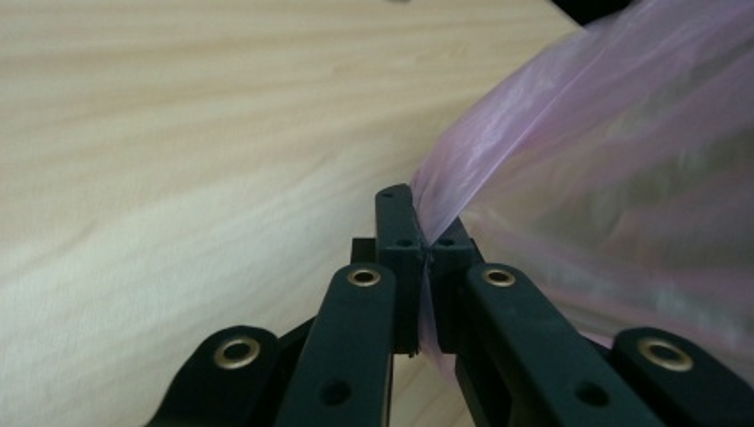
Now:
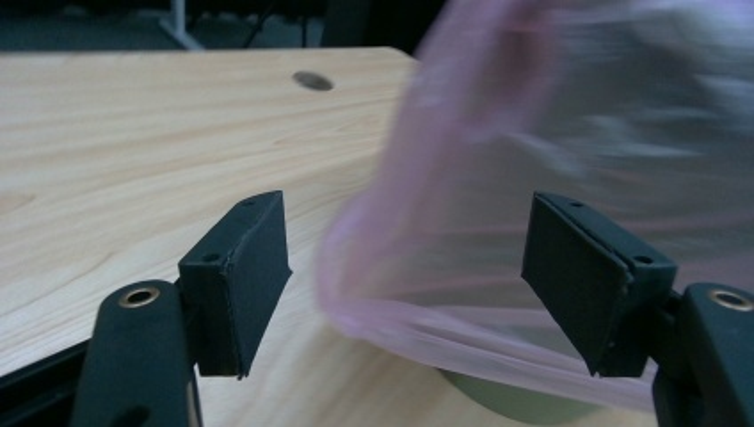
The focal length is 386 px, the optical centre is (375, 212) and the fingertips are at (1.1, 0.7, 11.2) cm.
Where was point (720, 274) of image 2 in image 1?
out of view
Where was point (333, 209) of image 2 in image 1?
[406, 177]
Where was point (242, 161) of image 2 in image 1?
[290, 94]
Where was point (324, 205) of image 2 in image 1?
[394, 171]
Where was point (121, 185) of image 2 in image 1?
[120, 118]
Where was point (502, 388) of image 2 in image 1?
out of view
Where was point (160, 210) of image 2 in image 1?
[171, 161]
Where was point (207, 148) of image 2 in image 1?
[243, 71]
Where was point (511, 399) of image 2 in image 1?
out of view
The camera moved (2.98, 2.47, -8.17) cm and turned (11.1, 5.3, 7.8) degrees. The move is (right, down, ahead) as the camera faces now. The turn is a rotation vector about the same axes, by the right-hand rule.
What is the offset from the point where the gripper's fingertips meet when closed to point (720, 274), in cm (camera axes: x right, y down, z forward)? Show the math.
In image 1: out of view, so can't triangulate
Estimated depth ~ 12.7 cm
Right of the camera ~ 11.5 cm
Down from the camera ~ 2.1 cm
Offset = (right, down, depth) - fingertips = (11.5, 2.1, 12.7) - (1.1, 0.7, 11.2) = (10.4, 1.4, 1.5) cm
Between the fingers? no
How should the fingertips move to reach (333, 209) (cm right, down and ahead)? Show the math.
In image 1: (406, 177)
Lens distortion: small
Without the rotation = (406, 177) rotated by (-11.1, -5.3, -7.8) degrees = (370, 250)
Disparity in y = 250 - 209 = 41 px
Pixels from centre = 250 - 212 = 38 px
Depth = (focal length * move down - pixels from centre * move ahead) / disparity = (386 * 2.47 - 38 * (-8.17)) / 41 = (953.42 - (-310.46)) / 41 = 1263.88 / 41 = 30.8 cm
Right of the camera = (x - centre x) * depth / focal length = (333 - 375) * 30.8 / 386 = -3.4 cm
Down from the camera = (y - centre y) * depth / focal length = (209 - 212) * 30.8 / 386 = -0.2 cm
Offset = (right, down, depth) - fingertips = (-3.4, -0.2, 30.8) - (1.1, 0.7, 11.2) = (-4.5, -0.9, 19.6) cm
Between the fingers? no
